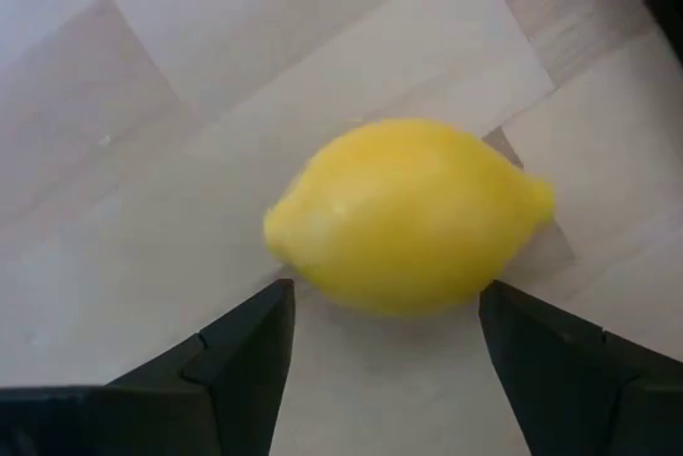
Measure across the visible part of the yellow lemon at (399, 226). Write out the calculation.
Physical size: about 5.2 cm
Edge pixels: (339, 302), (473, 135)
Size in the image = sqrt((473 - 339)^2 + (302 - 135)^2) = 214 px
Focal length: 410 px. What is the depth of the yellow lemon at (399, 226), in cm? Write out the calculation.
Distance = focal length * physical size / size in the image = 410 * 5.2 / 214 = 10.0 cm
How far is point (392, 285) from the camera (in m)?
0.095
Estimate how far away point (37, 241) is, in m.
0.120
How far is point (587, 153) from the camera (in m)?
0.111
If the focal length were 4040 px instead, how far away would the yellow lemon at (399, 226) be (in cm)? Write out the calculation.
Distance = focal length * physical size / size in the image = 4040 * 5.2 / 214 = 98.2 cm
